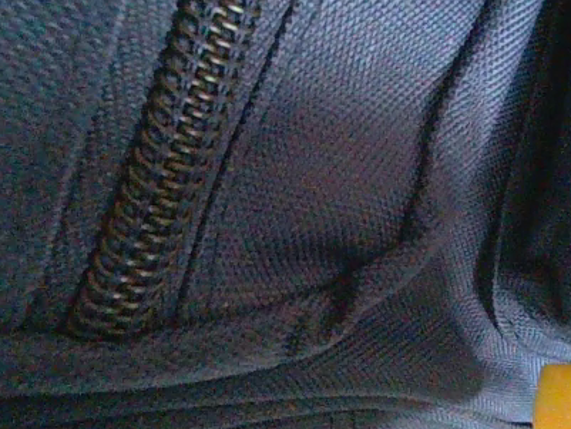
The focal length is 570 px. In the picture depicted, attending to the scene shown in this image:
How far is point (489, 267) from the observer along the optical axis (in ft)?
0.366

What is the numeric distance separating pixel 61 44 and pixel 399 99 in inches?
2.01

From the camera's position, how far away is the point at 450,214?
102 mm

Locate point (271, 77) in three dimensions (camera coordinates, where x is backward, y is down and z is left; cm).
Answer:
(-8.1, -2.0, 0.2)

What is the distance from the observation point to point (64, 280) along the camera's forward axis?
0.264ft

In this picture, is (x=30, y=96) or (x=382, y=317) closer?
(x=30, y=96)

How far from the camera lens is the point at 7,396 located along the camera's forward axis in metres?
0.078

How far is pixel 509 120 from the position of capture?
0.332 ft

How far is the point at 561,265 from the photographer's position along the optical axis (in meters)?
0.106

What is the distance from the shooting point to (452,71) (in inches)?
3.63

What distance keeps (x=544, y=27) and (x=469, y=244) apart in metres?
0.043

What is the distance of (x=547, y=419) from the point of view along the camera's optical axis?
88 millimetres

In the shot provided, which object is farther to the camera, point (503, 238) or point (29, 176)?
point (503, 238)

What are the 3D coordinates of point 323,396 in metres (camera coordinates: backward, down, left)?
(-0.102, 0.032, -0.007)

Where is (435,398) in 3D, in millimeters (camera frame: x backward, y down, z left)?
(-111, 36, -30)

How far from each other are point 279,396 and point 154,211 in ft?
0.128

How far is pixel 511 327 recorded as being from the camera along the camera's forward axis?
114 millimetres

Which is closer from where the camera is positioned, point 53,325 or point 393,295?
point 53,325

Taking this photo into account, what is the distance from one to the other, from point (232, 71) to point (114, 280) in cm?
3.3

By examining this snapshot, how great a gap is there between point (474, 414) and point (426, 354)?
25mm

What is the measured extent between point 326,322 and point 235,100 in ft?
0.132
